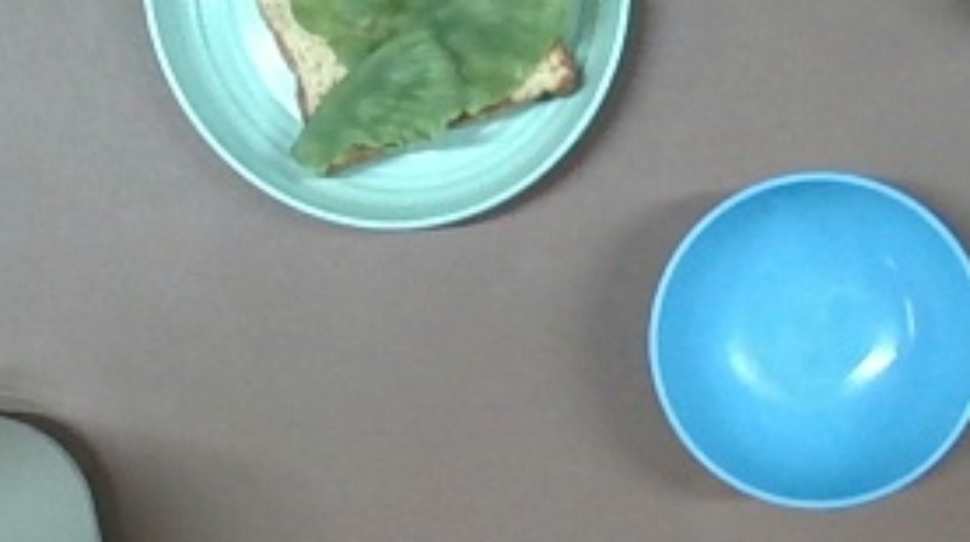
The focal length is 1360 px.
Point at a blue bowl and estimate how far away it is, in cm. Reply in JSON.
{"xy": [817, 316], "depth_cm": 58.9}
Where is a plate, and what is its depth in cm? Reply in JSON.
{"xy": [225, 71], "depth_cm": 56.6}
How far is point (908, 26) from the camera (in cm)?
56.9
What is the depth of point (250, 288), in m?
0.603
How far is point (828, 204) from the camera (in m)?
0.556
